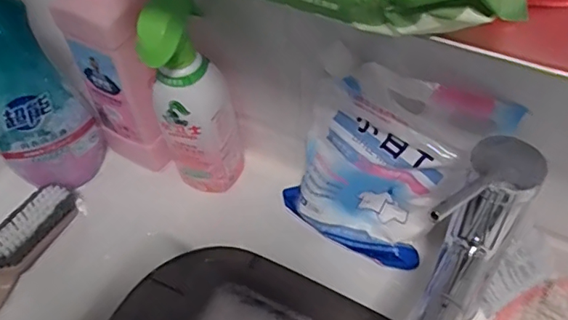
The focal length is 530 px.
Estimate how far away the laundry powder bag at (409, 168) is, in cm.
47.2
